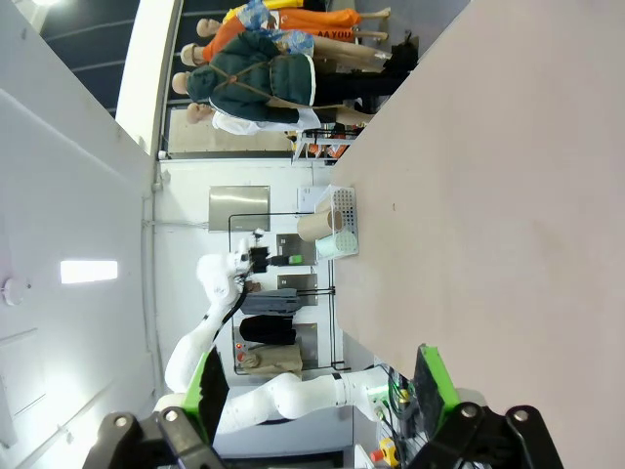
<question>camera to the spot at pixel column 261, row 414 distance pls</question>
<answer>40.5 inches</answer>
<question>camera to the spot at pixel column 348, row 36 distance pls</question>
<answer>100.6 inches</answer>
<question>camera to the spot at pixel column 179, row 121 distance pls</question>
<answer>166.1 inches</answer>
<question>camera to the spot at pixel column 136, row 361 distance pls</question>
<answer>122.1 inches</answer>
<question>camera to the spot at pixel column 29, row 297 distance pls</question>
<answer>59.6 inches</answer>
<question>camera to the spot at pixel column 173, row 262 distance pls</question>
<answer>159.0 inches</answer>
